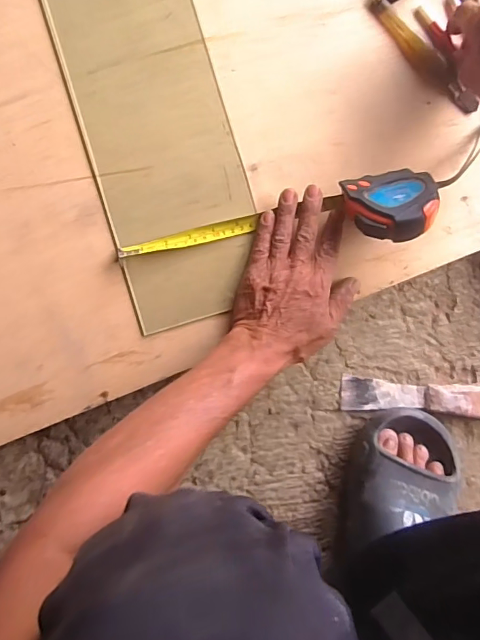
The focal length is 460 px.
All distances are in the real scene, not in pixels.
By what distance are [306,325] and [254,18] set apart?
1.064ft

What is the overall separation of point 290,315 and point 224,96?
0.775 ft

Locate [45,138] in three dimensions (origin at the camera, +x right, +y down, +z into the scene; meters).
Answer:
(-0.196, -0.185, 0.446)

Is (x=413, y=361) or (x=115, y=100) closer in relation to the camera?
(x=115, y=100)

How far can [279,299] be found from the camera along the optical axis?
17.76 inches

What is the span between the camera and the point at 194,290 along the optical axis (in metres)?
0.48

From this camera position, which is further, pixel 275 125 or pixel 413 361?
pixel 413 361

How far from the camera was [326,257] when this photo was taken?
0.47m

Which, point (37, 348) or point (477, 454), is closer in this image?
point (37, 348)

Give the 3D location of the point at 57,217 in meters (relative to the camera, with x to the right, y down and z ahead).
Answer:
(-0.182, -0.106, 0.454)

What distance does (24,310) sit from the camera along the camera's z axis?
47.4 centimetres

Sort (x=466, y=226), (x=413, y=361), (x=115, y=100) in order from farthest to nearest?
(x=413, y=361) > (x=466, y=226) > (x=115, y=100)

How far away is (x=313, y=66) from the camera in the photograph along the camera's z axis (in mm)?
459

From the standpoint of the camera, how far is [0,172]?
443mm

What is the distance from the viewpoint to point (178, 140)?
0.46 metres

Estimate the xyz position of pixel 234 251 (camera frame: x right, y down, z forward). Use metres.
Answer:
(-0.005, -0.074, 0.474)

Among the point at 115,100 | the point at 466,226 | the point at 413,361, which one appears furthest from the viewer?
the point at 413,361

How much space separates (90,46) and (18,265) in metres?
0.23

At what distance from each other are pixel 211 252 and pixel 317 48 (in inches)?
9.65

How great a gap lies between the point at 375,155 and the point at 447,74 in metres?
0.12

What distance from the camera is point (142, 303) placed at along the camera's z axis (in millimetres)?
477

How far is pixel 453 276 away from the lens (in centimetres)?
55.2

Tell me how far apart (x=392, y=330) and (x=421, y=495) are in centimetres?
17.6
